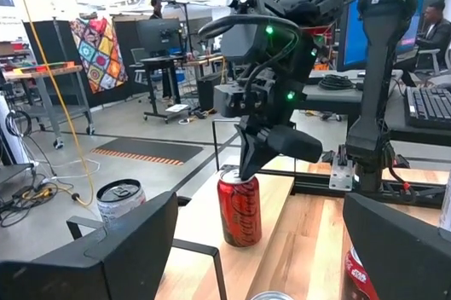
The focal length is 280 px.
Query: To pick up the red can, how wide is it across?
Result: 0.063 metres or so.
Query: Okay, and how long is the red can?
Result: Around 0.127 metres, longest side.
